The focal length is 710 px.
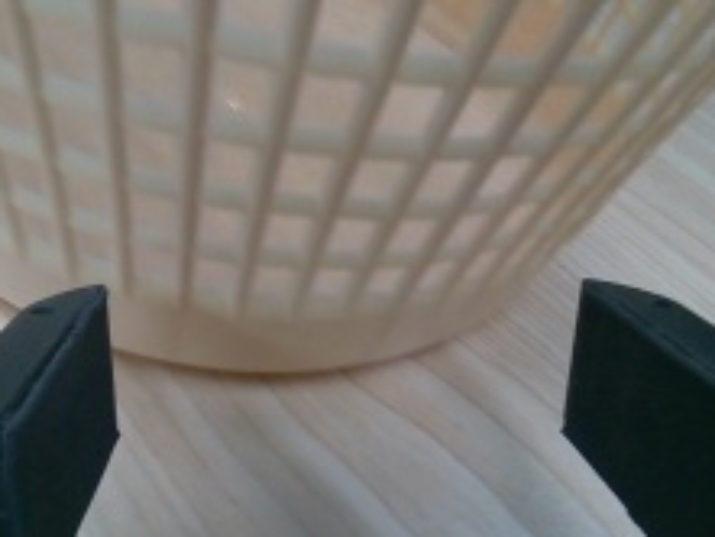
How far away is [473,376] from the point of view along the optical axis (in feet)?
0.526

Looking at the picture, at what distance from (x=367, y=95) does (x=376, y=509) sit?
82mm

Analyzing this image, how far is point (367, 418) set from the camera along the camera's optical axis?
0.146 m

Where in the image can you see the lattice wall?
(250,140)

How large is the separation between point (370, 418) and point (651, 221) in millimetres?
115

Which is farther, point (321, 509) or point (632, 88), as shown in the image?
point (321, 509)

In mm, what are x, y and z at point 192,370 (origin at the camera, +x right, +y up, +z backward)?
(-34, -21, -143)

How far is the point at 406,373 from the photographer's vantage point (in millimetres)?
156

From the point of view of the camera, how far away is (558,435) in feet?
0.511

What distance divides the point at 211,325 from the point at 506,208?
5.5 cm

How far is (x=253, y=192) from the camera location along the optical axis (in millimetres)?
97

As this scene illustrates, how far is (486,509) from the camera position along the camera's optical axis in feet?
0.459

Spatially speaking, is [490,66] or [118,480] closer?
[490,66]

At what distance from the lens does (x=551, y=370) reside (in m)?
0.167

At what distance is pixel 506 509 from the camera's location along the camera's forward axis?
0.141m

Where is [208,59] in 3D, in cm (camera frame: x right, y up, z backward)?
(-1.7, 2.4, -8.0)

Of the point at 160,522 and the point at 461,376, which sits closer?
the point at 160,522

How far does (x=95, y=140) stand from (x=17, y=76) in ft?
0.043
